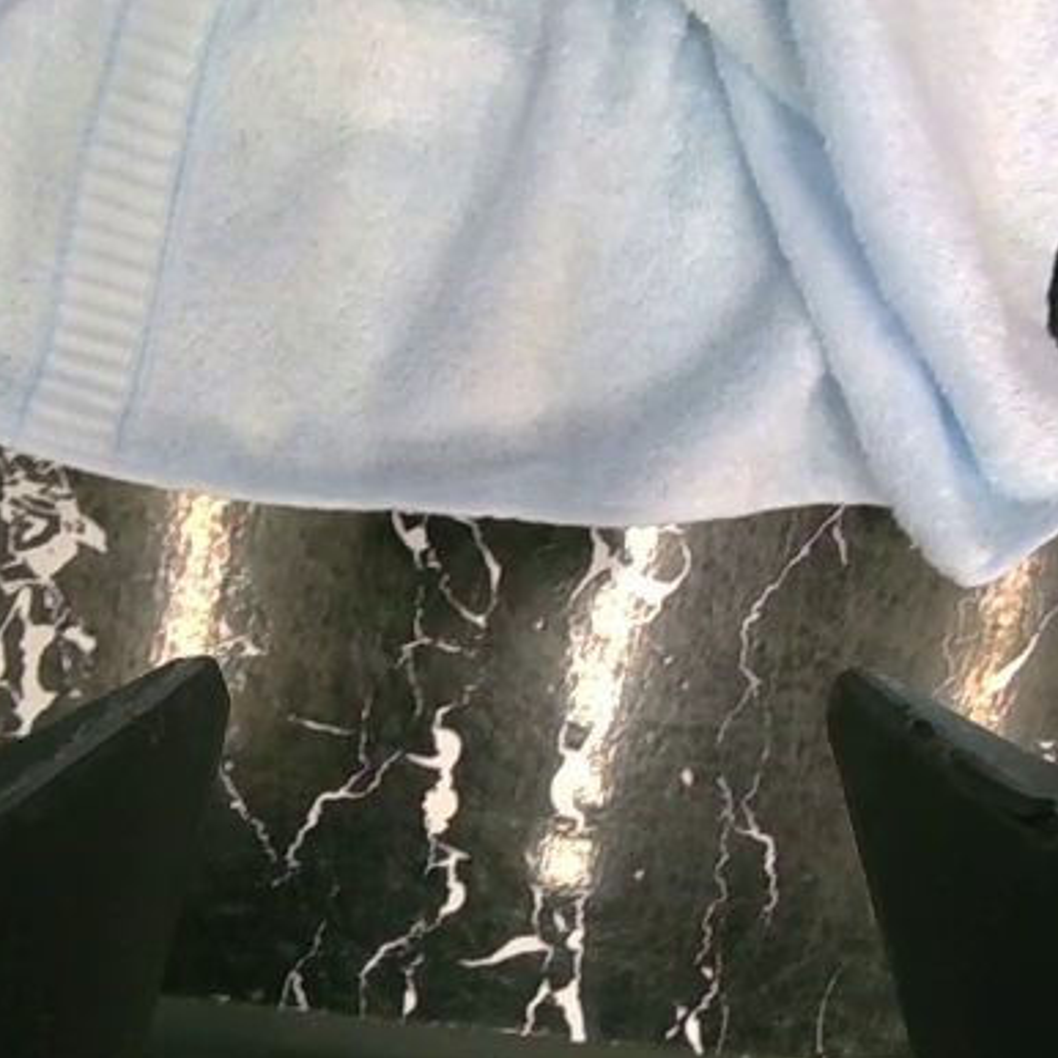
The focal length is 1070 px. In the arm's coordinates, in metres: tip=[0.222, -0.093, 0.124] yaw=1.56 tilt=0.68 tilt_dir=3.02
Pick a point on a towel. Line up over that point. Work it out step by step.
Towel: pixel (552, 204)
Where the gripper would land: (488, 545)
Error right in the picture ≈ 0.013 m
Error up in the picture ≈ 0.080 m
Picture right, in the arm's axes = (cos(yaw), sin(yaw)) = (cos(1.56), sin(1.56)) = (0.011, 1.000)
Picture up, in the arm's axes = (-sin(yaw), cos(yaw)) = (-1.000, 0.011)
Move = error right * picture right + error up * picture up = 0.013 * (0.011, 1.000) + 0.080 * (-1.000, 0.011) = (-0.080, 0.014) m
New position = tip + move = (0.222, -0.093) + (-0.080, 0.014) = (0.142, -0.079) m
Length of the move = sqrt((-0.080)^2 + 0.014^2) = 0.081 m
Lined up before the move (within 0.02 m)? 0.081 >= 0.02, so no
